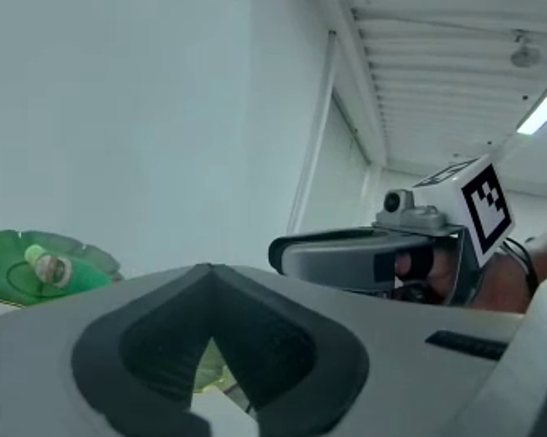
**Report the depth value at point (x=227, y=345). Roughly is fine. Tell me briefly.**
The distance from the camera to point (x=227, y=345) is 10 cm.

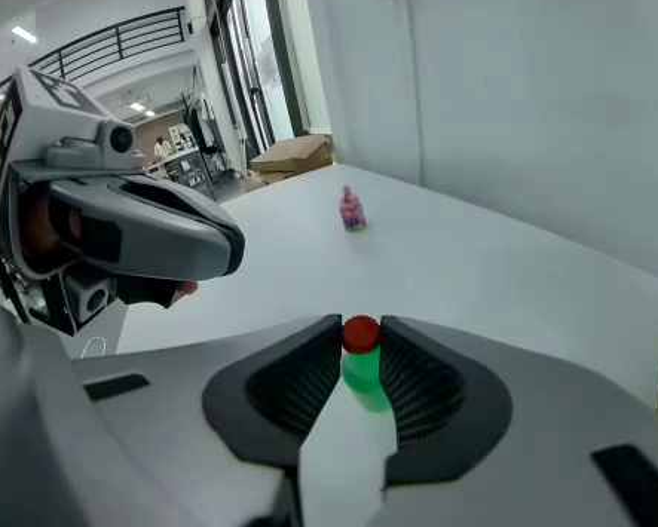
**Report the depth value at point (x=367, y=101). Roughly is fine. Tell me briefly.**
The distance from the camera to point (x=367, y=101) is 53 cm.

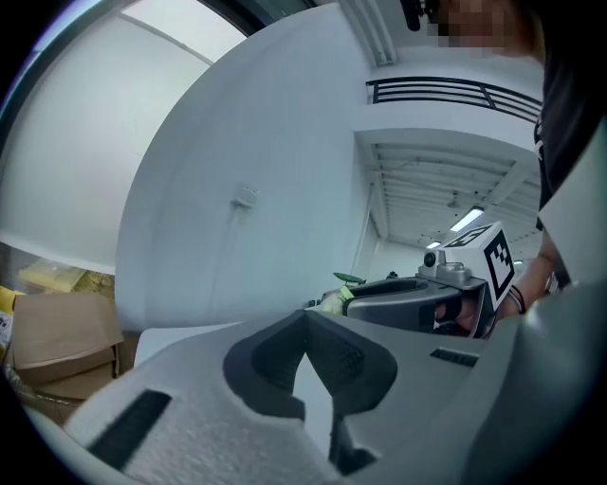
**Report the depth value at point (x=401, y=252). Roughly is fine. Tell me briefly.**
The distance from the camera to point (x=401, y=252) is 493 cm.

